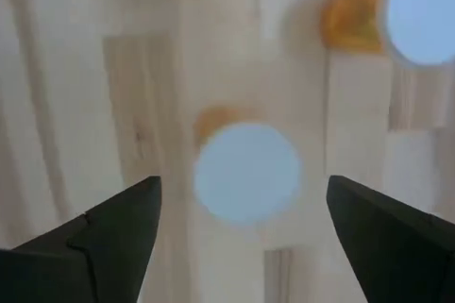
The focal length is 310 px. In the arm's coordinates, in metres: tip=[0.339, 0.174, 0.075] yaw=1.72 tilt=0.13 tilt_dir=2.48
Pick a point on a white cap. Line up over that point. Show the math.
White cap: at (247, 165)
Spot straight below the gripper: (237, 167)
Gap right in the image: about 0.004 m
Gap up in the image: about 0.000 m
Image right, in the arm's axes = (cos(yaw), sin(yaw)) = (cos(1.72), sin(1.72)) = (-0.149, 0.989)
Image up, in the arm's axes = (-sin(yaw), cos(yaw)) = (-0.989, -0.149)
Move = gap right * image right + gap up * image up = 0.004 * (-0.149, 0.989) + 0.000 * (-0.989, -0.149) = (-0.001, 0.004) m
Goal = tip + move = (0.339, 0.174) + (-0.001, 0.004) = (0.338, 0.178) m
Distance to move = sqrt((-0.001)^2 + 0.004^2) = 0.004 m
Lined up to begin with (within 0.02 m)? 0.004 < 0.02, so yes
